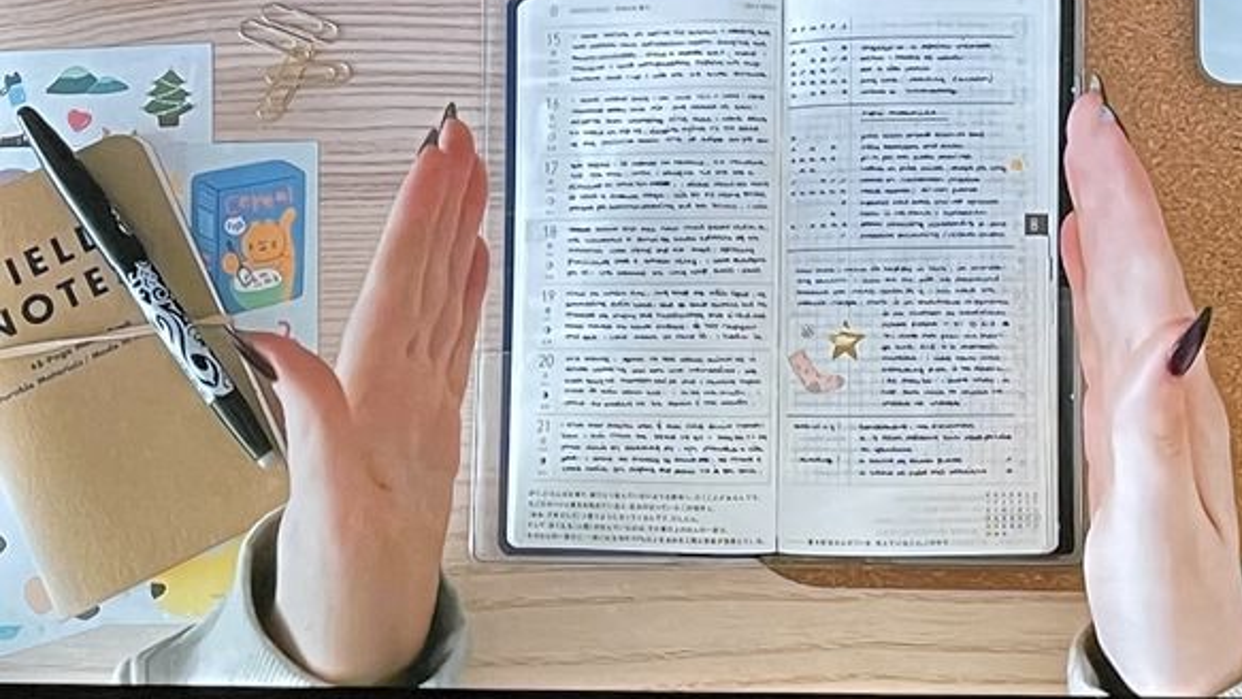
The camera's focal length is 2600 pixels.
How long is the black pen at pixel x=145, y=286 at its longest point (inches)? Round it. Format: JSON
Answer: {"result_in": 6}
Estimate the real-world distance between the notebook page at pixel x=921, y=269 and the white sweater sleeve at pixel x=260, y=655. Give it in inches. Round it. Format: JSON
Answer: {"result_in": 10}
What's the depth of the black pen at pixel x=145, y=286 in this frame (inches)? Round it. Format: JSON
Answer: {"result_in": 33}
